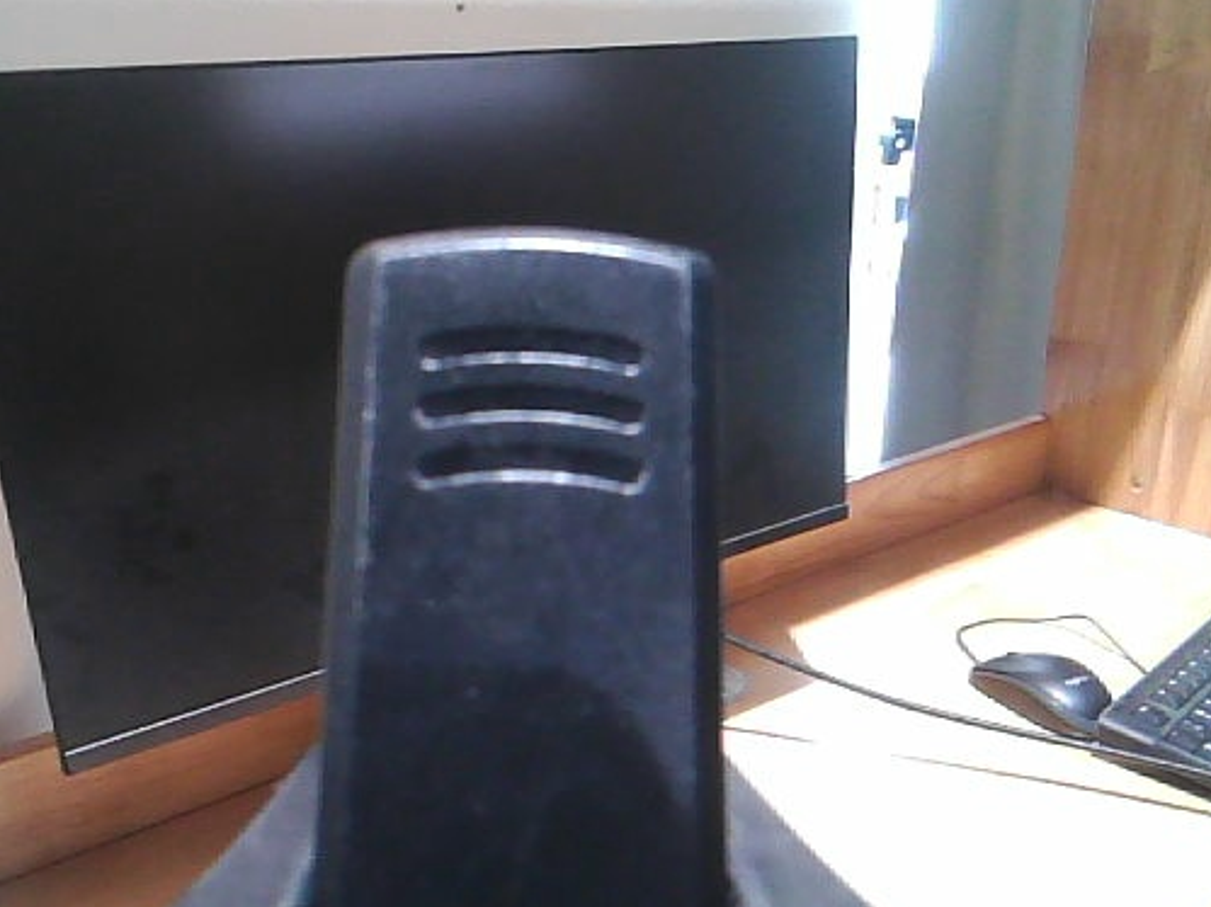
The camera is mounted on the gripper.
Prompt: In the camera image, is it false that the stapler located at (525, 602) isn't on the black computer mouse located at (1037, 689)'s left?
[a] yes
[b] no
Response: a

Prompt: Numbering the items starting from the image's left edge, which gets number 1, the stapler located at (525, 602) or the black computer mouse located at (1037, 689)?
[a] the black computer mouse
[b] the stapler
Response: b

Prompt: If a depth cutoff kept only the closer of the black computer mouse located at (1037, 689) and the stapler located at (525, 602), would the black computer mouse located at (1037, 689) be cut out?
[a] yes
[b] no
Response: a

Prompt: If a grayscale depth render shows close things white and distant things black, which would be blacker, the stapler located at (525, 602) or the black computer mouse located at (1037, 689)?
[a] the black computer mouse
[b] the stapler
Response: a

